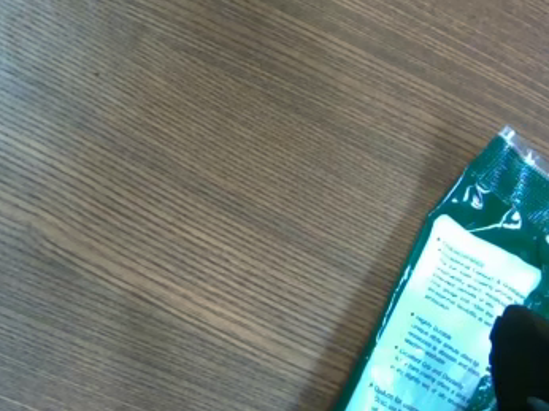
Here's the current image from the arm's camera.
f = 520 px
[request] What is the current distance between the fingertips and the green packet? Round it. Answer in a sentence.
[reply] From the end effector fingertips to the green packet it is 19 cm.
